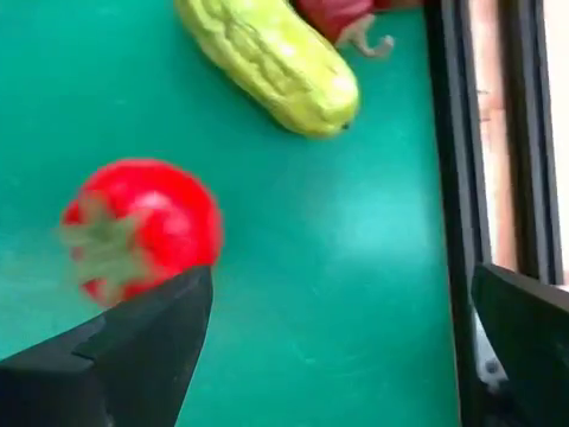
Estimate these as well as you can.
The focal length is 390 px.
The red tomato seen at (x=142, y=229) sideways from the fingers: how far?
left: 0.080 m
how do i move the hand so it points straight at the bumpy green veggie seen at (x=267, y=53), left/right and up/down
left: 0.032 m / up: 0.063 m
